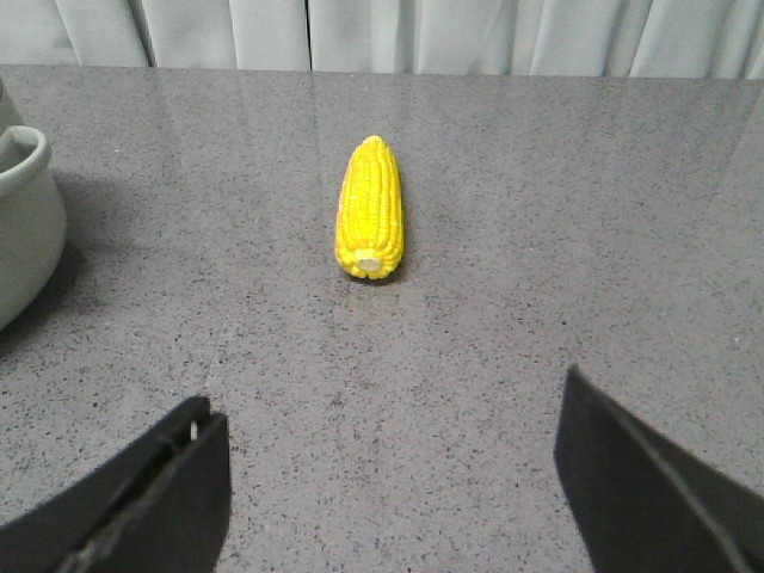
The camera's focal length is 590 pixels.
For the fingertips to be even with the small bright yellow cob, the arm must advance 12.9 inches.
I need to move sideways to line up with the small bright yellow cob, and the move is 0.4 inches to the left.
